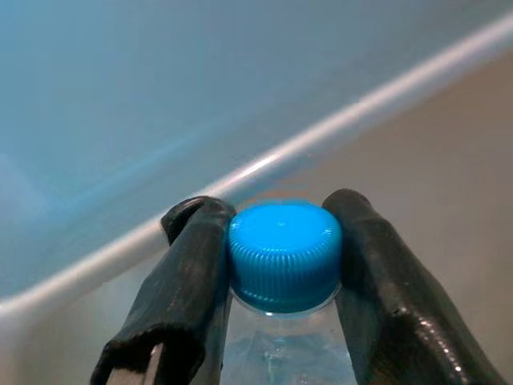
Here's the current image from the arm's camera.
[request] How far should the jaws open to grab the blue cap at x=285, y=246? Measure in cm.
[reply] 2.6 cm
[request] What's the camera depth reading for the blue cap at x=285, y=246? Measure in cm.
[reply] 7.5 cm
